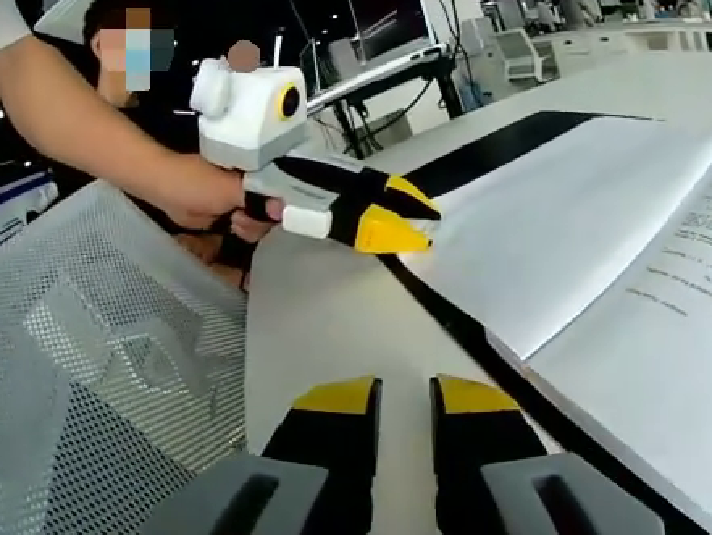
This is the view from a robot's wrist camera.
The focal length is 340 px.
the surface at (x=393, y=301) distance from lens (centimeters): 19.6
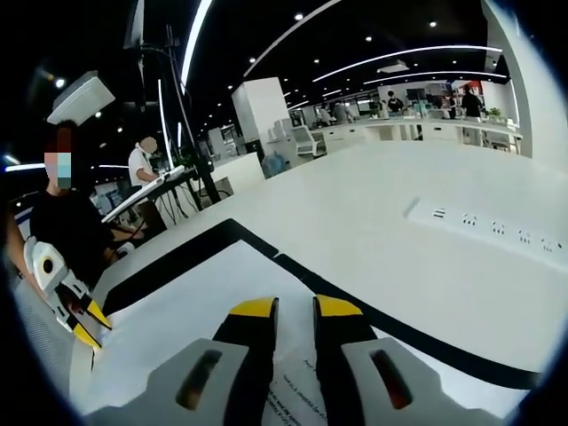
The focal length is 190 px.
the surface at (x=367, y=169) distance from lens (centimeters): 38.8
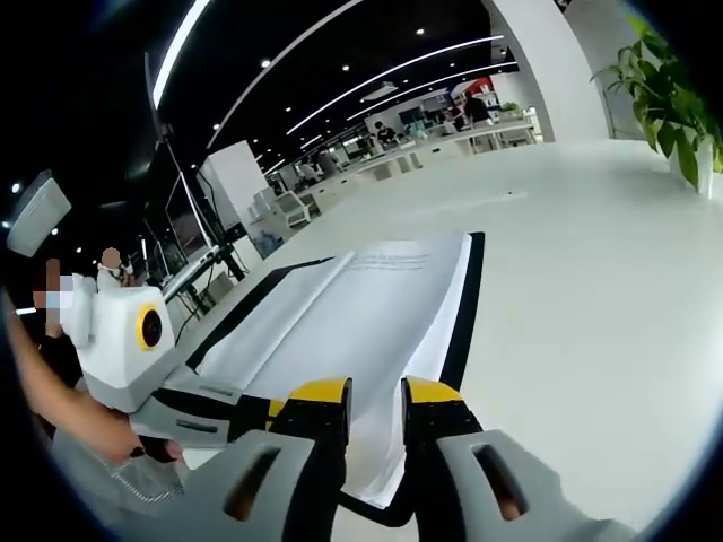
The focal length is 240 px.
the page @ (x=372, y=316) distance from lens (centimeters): 22.6
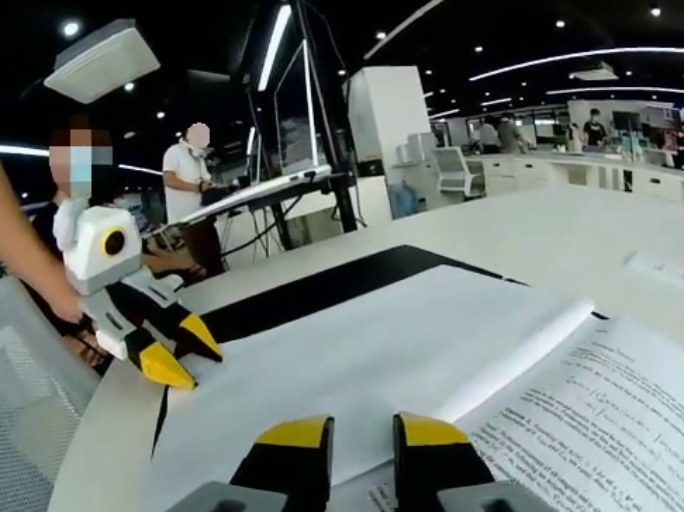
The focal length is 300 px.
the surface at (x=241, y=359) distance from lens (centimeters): 21.8
